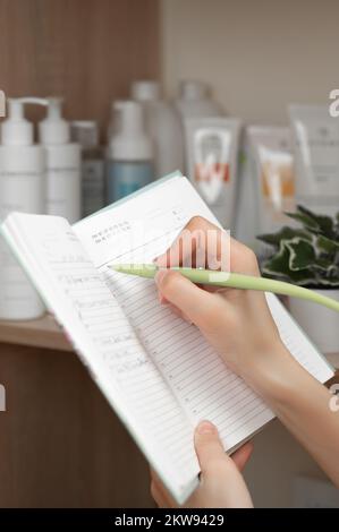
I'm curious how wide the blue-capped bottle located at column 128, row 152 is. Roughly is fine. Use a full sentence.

Width-wise, the blue-capped bottle located at column 128, row 152 comes in at 4 cm.

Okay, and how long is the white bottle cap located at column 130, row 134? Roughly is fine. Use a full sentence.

Physically, the white bottle cap located at column 130, row 134 is about 5 cm in length.

